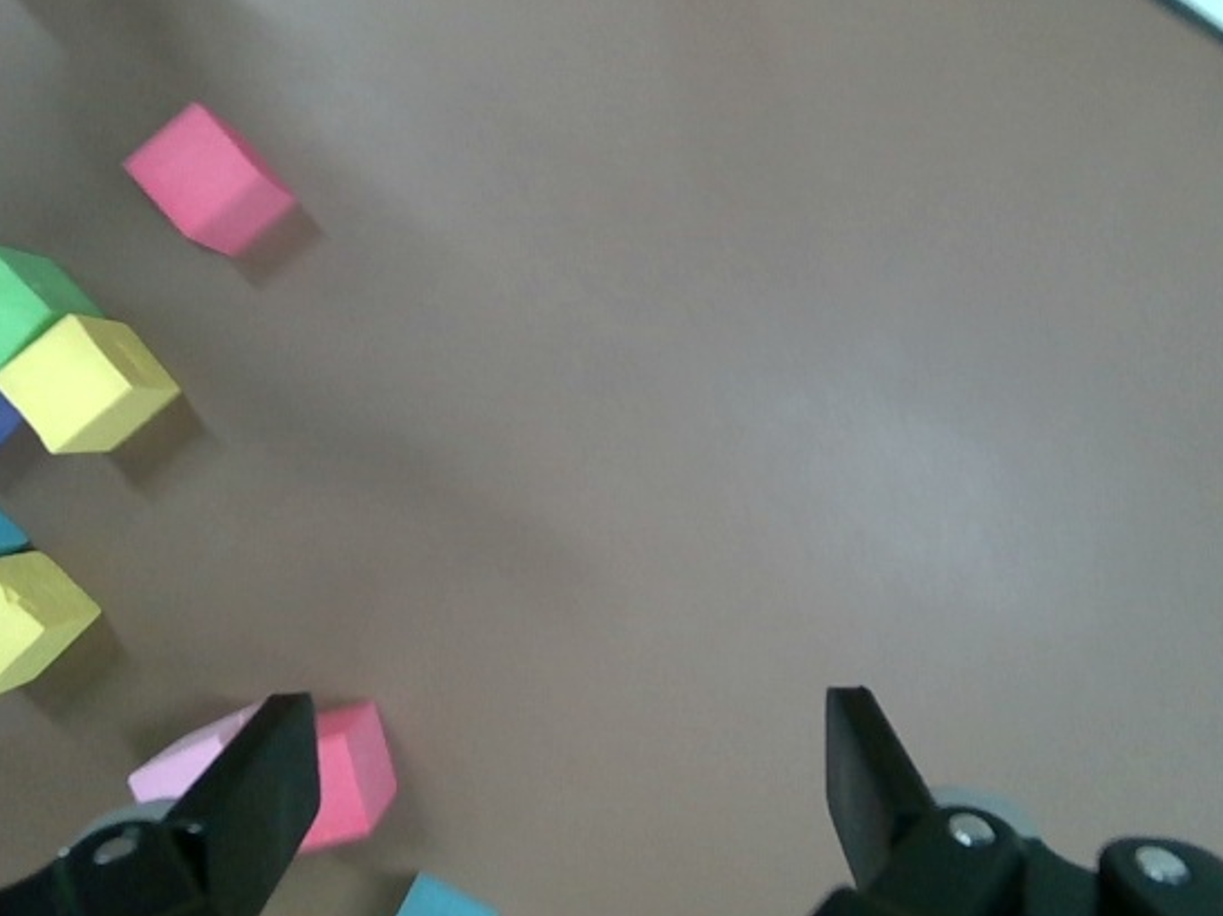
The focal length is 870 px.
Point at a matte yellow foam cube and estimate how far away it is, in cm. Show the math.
Location: (83, 381)
Edges: (34, 429), (141, 340)
Size in the image = sqrt((141 - 34)**2 + (429 - 340)**2) = 139 px
Real size ~ 8.1 cm
Distance = focal length * real size / size in the image = 870 * 8.1 / 139 = 50.7 cm
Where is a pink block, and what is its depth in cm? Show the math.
Location: (200, 169)
Edges: (171, 218), (250, 148)
Size in the image = sqrt((250 - 171)**2 + (218 - 148)**2) = 106 px
Real size ~ 6.3 cm
Distance = focal length * real size / size in the image = 870 * 6.3 / 106 = 51.7 cm
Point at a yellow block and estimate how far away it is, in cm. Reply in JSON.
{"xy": [5, 621], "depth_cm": 51.0}
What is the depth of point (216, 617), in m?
0.566
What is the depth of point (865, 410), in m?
0.566
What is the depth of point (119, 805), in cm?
56.2
